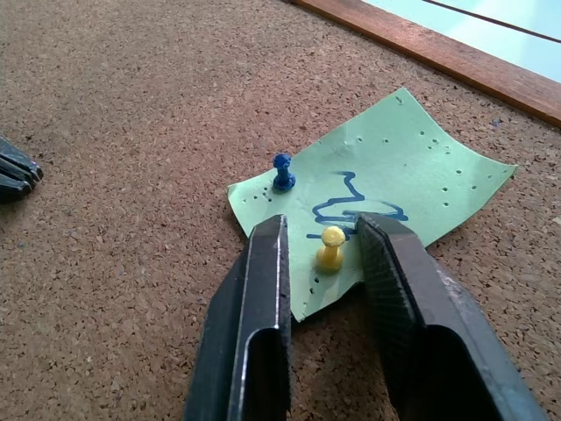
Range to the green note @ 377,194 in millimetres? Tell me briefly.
Its depth is about 110 mm.
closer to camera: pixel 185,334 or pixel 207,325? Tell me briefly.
pixel 207,325
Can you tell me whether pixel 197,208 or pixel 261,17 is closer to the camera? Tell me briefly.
The closer one is pixel 197,208.
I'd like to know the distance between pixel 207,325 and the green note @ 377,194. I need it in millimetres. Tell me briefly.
Looks like 71 mm.
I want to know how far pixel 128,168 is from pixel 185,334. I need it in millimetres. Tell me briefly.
It comes to 67 mm.
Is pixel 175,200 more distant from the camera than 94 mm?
yes
